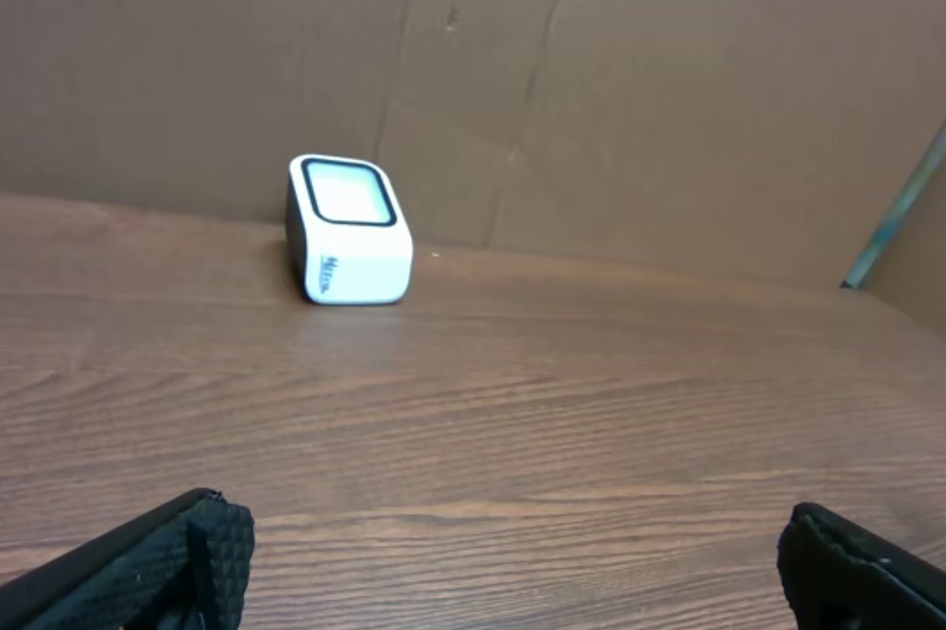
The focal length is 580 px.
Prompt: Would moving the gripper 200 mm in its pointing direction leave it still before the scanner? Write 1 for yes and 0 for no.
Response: 1

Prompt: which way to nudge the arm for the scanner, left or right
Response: Left

